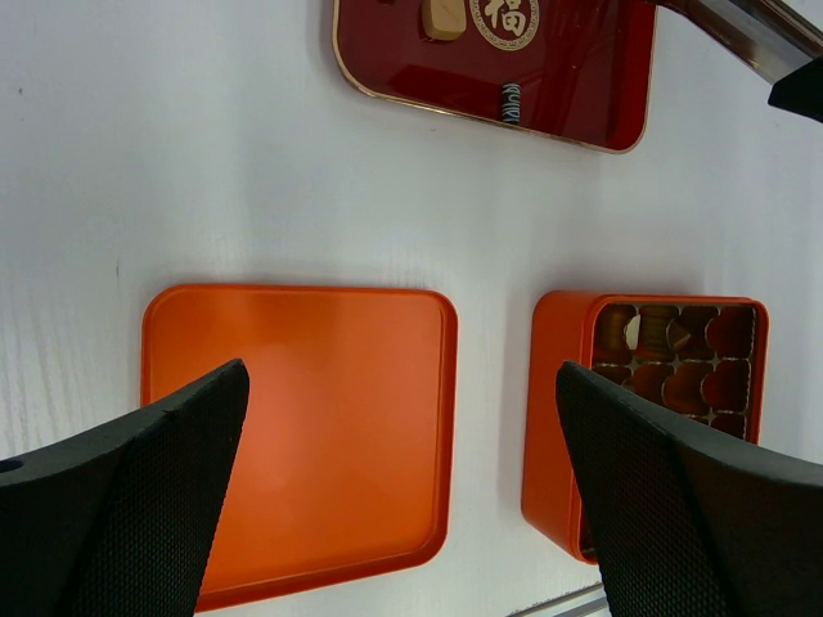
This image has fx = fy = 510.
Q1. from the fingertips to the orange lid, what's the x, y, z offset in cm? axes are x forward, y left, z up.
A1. (17.0, 4.3, -9.8)

